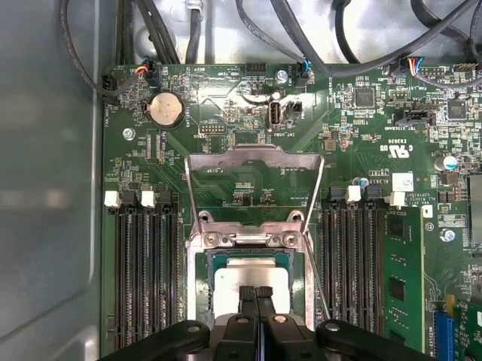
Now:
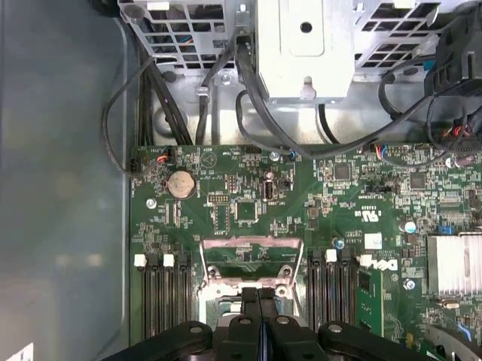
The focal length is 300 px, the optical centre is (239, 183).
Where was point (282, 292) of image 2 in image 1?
[291, 241]
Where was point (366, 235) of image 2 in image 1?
[394, 175]
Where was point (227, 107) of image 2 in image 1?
[223, 25]
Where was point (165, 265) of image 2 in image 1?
[143, 204]
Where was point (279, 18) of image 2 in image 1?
out of view
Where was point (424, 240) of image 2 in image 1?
[465, 181]
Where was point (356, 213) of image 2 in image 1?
[382, 148]
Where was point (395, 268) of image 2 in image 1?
[430, 216]
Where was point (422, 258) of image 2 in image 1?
[463, 203]
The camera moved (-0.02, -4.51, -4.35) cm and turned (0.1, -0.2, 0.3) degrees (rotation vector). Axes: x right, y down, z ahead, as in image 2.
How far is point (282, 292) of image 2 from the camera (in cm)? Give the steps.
In image 1: (291, 241)
Lens distortion: small
Corrected for the turn = (291, 241) rotated by (-0.1, 0.2, -0.3) degrees = (292, 241)
Shift in y = 241 − 292 = -51 px
Pixels from centre = 241 − 183 = 58 px
Depth = (focal length × move down − pixels from centre × move ahead) ÷ shift = (300 × (-4.51) − 58 × (-4.35)) ÷ (-51) = (-1353 − (-252.3)) ÷ (-51) = -1100.7 ÷ (-51) = 21.6 cm
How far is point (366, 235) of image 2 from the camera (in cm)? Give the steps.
In image 1: (394, 175)
Lens distortion: small
Corrected for the turn = (394, 175) rotated by (-0.1, 0.2, -0.3) degrees = (395, 175)
Shift in y = 175 − 235 = -60 px
Pixels from centre = 175 − 183 = -8 px
Depth = (focal length × move down − pixels from centre × move ahead) ÷ shift = (300 × (-4.51) − (-8) × (-4.35)) ÷ (-60) = (-1353 − 34.8) ÷ (-60) = -1387.8 ÷ (-60) = 23.1 cm
